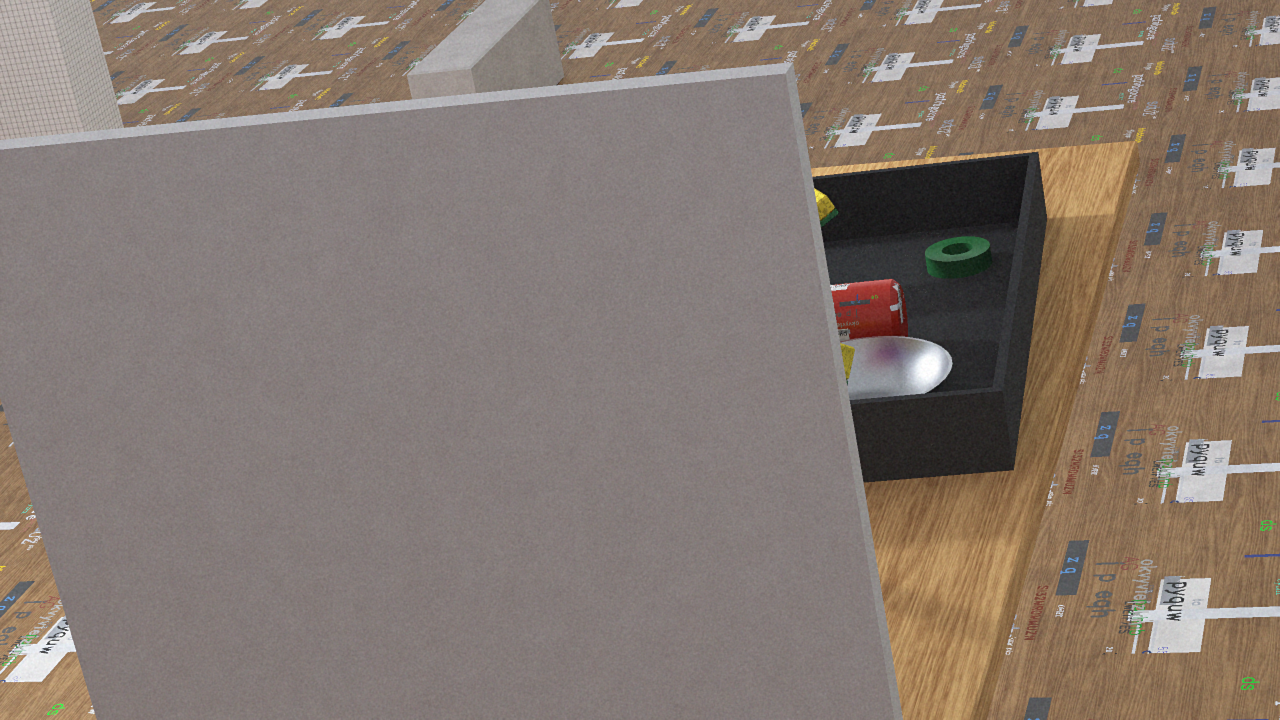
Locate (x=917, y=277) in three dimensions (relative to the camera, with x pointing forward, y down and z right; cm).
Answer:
(270.4, -8.4, 28.3)

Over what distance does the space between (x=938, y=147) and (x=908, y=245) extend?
2.34m

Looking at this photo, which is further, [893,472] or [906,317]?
[906,317]

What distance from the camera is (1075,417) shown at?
3875 mm

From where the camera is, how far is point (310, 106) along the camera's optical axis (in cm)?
618.7

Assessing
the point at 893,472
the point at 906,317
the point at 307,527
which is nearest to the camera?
the point at 307,527

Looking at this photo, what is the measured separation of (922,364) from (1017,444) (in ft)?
0.54

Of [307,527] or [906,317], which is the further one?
[906,317]

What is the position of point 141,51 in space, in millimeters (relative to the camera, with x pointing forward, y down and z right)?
(6984, -813, -1313)

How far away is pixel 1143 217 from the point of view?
4.56 m

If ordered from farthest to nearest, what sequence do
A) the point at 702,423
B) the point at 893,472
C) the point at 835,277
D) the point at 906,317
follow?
1. the point at 835,277
2. the point at 906,317
3. the point at 893,472
4. the point at 702,423

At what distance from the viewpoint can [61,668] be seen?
372.7 centimetres

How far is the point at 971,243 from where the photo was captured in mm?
2711

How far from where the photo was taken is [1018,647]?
3.29 m

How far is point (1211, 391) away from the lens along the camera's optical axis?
3872 millimetres

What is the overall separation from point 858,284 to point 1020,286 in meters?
0.16

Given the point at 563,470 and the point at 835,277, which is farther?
the point at 835,277

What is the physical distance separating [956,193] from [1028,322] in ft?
1.08

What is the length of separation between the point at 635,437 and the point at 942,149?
11.700ft

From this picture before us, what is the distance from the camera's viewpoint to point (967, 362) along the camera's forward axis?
2483 mm

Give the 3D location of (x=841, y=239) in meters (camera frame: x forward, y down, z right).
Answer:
(2.843, -0.129, 0.216)

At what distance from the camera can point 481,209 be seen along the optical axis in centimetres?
155.7

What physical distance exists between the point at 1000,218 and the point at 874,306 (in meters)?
0.36
